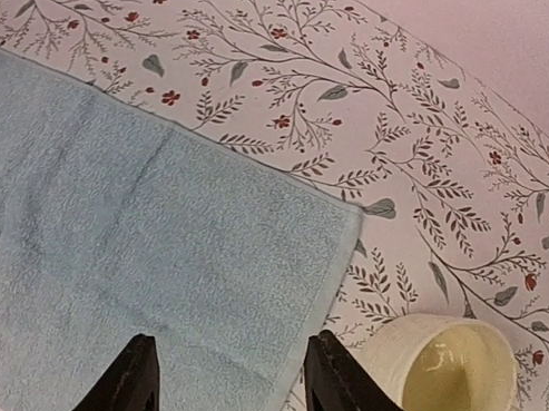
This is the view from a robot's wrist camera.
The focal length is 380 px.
Toward the mug at pixel 443,369, the towel at pixel 52,222 must move in the image in this vertical direction: down.
Moving the mug at pixel 443,369 over to the towel at pixel 52,222 requires a horizontal shift in the frame to the left.
